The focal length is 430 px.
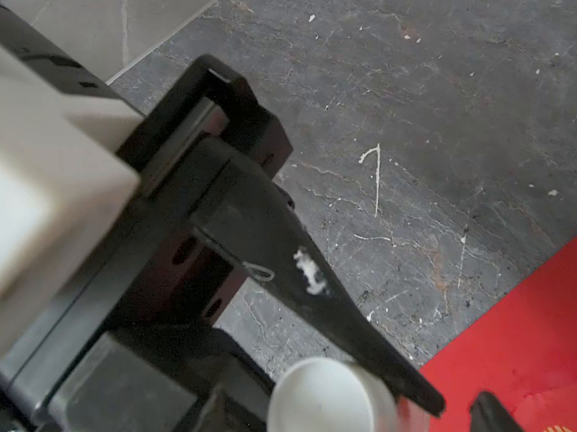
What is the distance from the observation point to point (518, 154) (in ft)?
1.11

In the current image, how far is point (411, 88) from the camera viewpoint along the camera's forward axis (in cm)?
40.7

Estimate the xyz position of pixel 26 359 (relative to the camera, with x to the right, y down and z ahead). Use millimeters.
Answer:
(-59, 30, 113)

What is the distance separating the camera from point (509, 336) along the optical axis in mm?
295

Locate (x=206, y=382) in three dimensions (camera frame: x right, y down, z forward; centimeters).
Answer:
(-1.9, 3.8, 11.8)

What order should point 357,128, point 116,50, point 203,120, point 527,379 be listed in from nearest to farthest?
point 203,120 → point 527,379 → point 357,128 → point 116,50

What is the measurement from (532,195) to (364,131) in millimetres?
162

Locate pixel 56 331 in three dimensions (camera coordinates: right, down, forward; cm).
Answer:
(-5.2, 2.4, 11.3)

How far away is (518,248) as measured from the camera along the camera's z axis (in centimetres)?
31.3

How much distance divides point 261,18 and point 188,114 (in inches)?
18.72

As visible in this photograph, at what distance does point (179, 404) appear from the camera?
106 millimetres

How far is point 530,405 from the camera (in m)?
0.28

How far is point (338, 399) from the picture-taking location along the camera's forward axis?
0.10 m

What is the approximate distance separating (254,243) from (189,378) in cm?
3.4

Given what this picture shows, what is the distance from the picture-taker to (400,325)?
1.089 feet

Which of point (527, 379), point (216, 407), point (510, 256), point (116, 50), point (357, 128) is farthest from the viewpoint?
point (116, 50)

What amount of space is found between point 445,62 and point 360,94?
0.09 m

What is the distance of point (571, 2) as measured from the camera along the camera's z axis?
36.6 centimetres

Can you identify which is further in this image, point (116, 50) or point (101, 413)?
point (116, 50)

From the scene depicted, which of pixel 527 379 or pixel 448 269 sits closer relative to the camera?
pixel 527 379

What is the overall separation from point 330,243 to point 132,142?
0.28 meters

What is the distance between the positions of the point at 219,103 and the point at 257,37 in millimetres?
446

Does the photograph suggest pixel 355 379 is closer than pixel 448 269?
Yes
